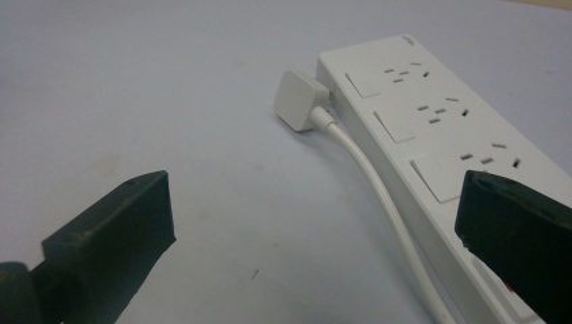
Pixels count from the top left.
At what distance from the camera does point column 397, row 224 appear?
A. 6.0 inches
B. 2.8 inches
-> A
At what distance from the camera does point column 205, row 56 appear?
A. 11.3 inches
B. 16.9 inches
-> A
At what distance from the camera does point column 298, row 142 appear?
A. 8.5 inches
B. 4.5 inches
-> A
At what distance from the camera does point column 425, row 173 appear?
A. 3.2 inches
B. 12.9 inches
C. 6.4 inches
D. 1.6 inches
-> C
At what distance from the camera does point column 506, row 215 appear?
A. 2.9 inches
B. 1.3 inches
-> A
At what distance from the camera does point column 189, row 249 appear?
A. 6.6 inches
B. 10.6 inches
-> A
